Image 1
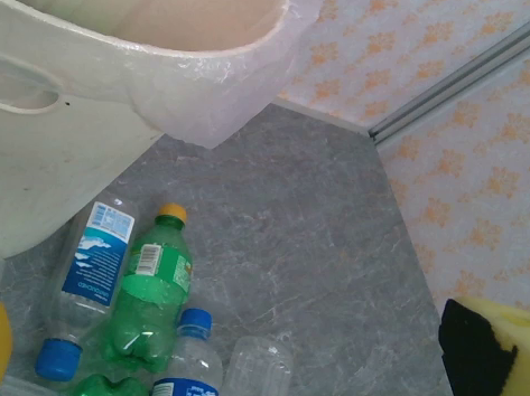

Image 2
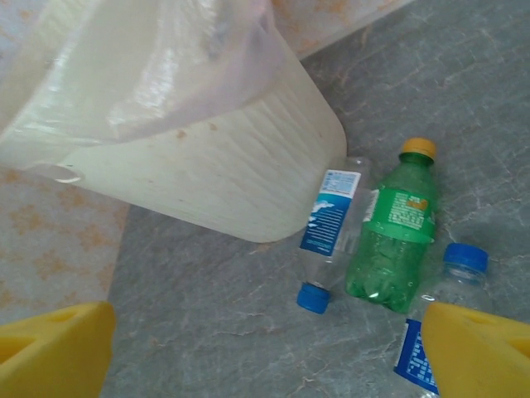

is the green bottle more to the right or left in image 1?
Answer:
left
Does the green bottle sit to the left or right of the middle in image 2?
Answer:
right
